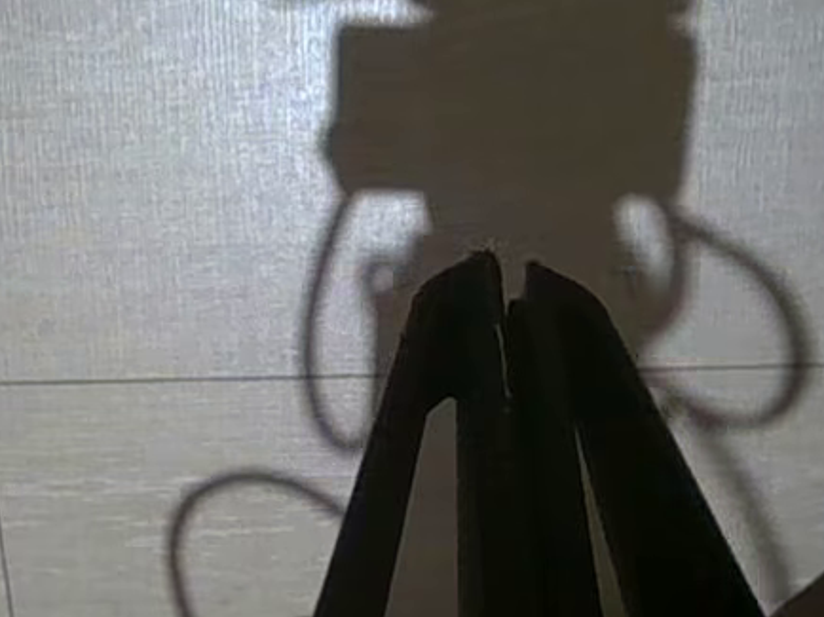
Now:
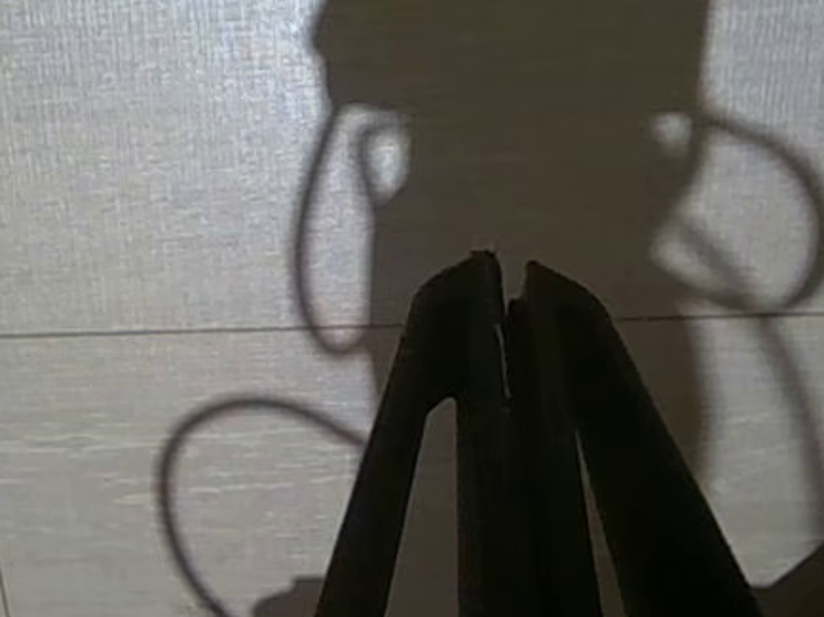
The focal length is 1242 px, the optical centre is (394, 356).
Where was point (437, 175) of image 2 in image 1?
[437, 231]
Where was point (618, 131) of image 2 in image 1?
[602, 197]
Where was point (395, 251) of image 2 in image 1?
[395, 304]
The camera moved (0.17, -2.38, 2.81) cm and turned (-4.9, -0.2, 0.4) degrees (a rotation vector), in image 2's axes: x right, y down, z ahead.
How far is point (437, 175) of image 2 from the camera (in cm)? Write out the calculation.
In image 1: (437, 231)
Lens distortion: small
Without the rotation = (437, 231) rotated by (4.9, 0.2, -0.4) degrees = (441, 122)
Parallax in y = 122 - 175 = -53 px
Pixels from centre = 122 - 356 = -234 px
Depth = (focal length * move down - pixels from centre * move ahead) / parallax = (1242 * (-2.38) - (-234) * 2.81) / (-53) = (-2955.96 - (-657.54)) / (-53) = -2298.42 / (-53) = 43.4 cm
